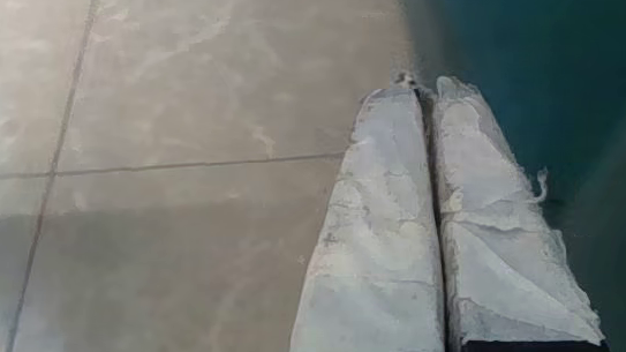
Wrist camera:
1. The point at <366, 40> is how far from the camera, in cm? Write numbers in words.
one hundred twenty-six centimetres
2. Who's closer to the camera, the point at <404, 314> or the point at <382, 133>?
the point at <404, 314>
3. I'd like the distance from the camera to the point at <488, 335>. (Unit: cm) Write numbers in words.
eight centimetres
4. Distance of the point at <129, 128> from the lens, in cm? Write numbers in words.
one hundred twelve centimetres
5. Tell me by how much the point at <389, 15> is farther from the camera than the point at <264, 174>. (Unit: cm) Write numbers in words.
twenty-five centimetres
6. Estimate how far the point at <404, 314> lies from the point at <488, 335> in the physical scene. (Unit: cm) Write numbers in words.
one centimetre
